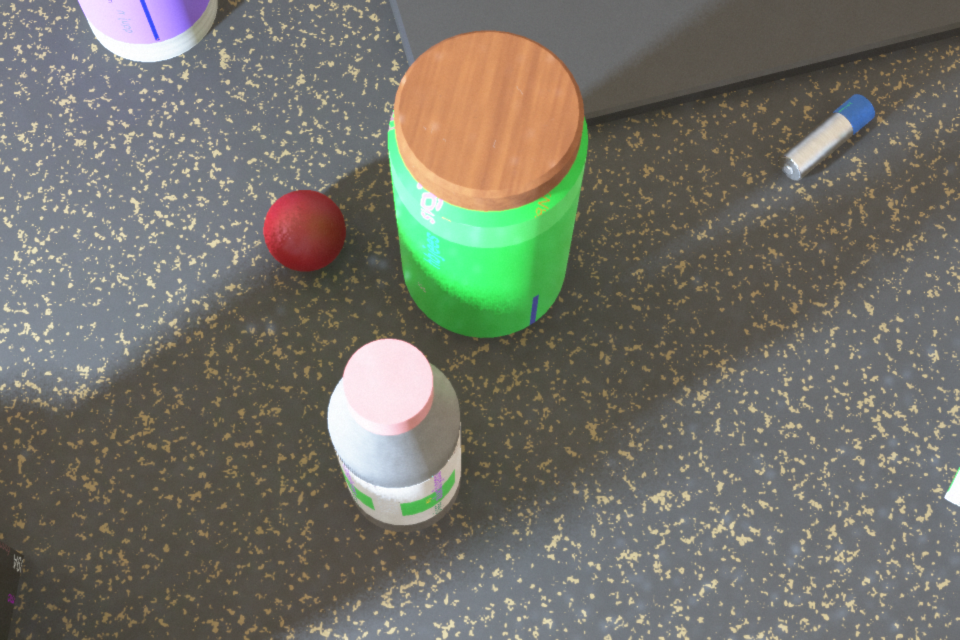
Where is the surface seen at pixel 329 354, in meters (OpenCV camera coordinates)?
(-0.066, 0.015, 0.586)

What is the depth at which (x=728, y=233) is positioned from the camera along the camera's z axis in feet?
1.998

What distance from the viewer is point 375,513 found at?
21.05 inches

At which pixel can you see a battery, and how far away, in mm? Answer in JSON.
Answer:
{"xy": [826, 137], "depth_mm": 611}

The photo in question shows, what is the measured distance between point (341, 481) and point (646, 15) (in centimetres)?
26.4

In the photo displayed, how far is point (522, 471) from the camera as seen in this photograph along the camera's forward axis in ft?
1.866

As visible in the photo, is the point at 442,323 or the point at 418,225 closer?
the point at 418,225

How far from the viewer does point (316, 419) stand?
57.6 centimetres

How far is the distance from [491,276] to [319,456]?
117mm

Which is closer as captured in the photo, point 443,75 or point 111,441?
point 443,75

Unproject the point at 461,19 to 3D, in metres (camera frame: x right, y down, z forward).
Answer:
(-0.009, -0.143, 0.634)

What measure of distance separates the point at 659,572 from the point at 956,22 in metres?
0.302

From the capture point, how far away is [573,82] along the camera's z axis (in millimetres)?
475

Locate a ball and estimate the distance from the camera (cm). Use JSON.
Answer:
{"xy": [304, 230], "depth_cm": 57.0}

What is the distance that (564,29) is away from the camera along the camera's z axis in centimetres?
63.3

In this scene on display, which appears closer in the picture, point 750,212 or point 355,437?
point 355,437

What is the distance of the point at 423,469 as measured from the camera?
1.553ft

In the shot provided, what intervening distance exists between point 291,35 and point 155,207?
0.357 feet

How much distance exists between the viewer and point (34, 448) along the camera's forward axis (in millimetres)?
570
